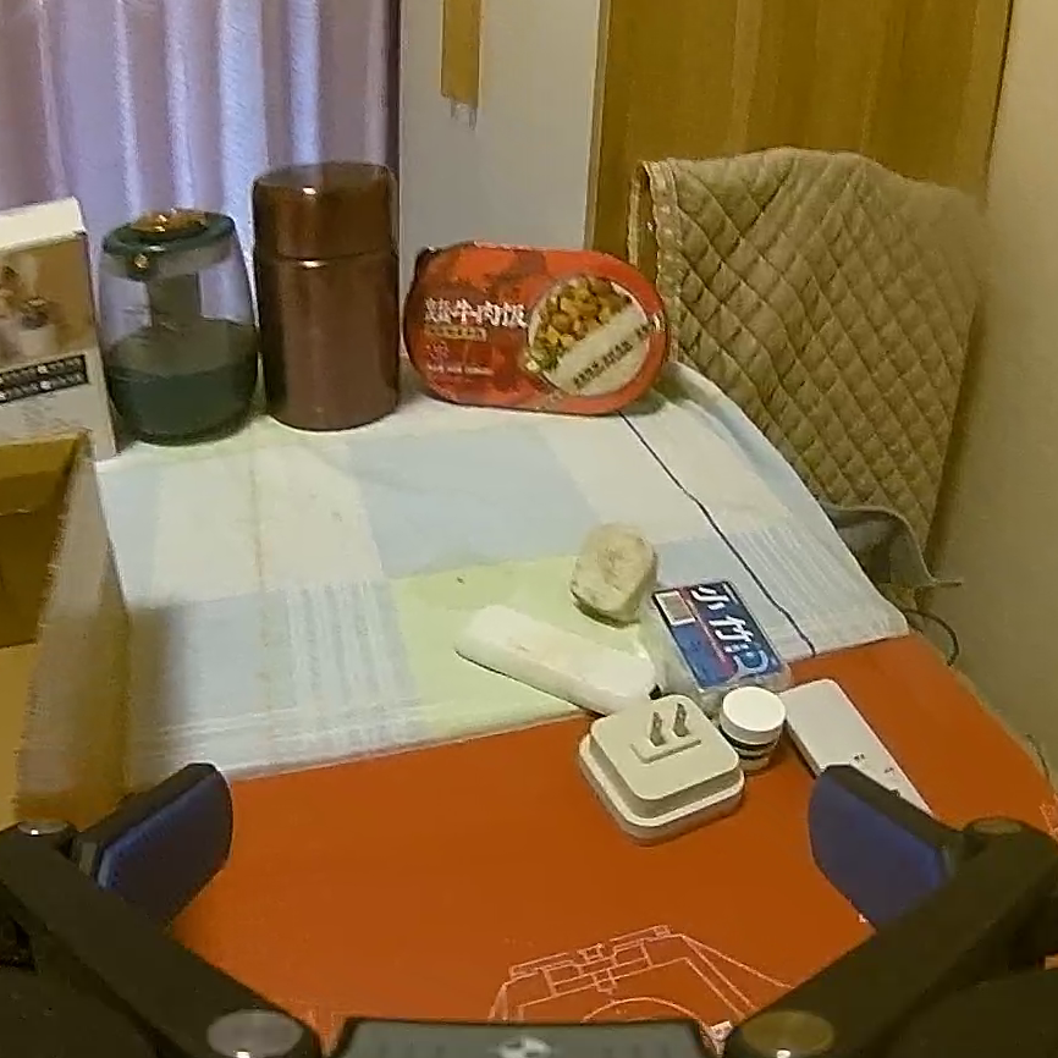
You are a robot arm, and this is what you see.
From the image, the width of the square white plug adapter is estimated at 6.3 cm.
